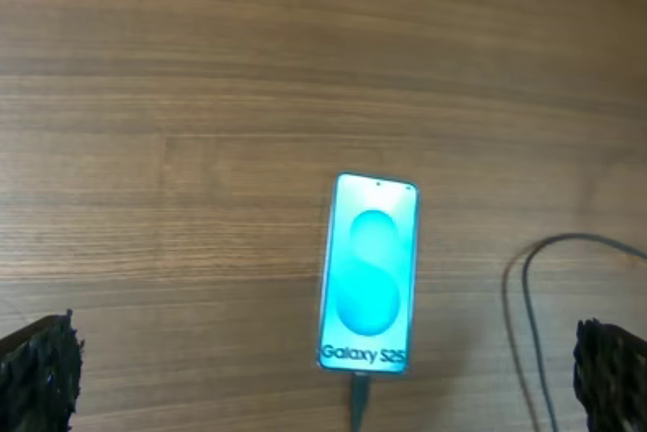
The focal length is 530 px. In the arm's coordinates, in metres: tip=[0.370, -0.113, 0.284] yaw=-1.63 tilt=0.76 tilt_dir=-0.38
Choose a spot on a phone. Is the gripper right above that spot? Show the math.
Phone: pixel (371, 250)
Where the gripper would land: (212, 309)
Offset right in the image ~ 0.116 m
Offset up in the image ~ 0.045 m
Image right, in the arm's axes = (cos(yaw), sin(yaw)) = (cos(-1.63), sin(-1.63)) = (-0.059, -0.998)
Image up, in the arm's axes = (-sin(yaw), cos(yaw)) = (0.998, -0.059)
Move = offset right * image right + offset up * image up = 0.116 * (-0.059, -0.998) + 0.045 * (0.998, -0.059) = (0.038, -0.118) m
Goal = tip + move = (0.370, -0.113) + (0.038, -0.118) = (0.408, -0.231) m
Distance to move = sqrt(0.038**2 + (-0.118)**2) = 0.124 m
Lined up (within 0.02 m)? 0.124 >= 0.02, so no
